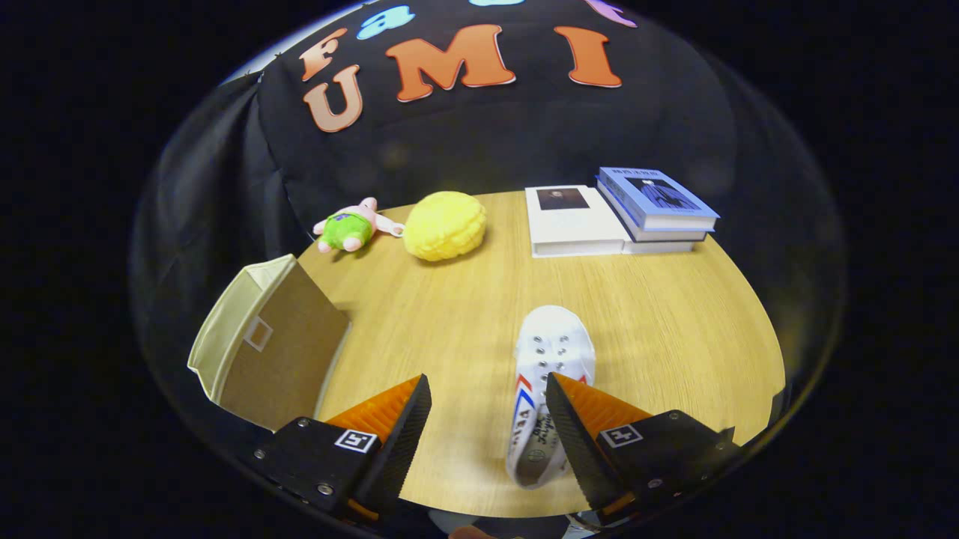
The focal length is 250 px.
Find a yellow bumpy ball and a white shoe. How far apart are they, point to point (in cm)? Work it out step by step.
Yellow bumpy ball: pixel (444, 230), depth ≈ 40.3 cm
White shoe: pixel (554, 345), depth ≈ 24.6 cm
Difference across the image ≈ 22.6 cm
Depth difference = 40.3 - 24.6 = 15.7 cm
Distance = sqrt(difference across the image^2 + depth difference^2) = sqrt(22.6^2 + 15.7^2) = 27.5 cm
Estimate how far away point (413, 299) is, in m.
0.404
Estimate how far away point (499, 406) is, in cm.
24.3
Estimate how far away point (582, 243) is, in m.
0.400
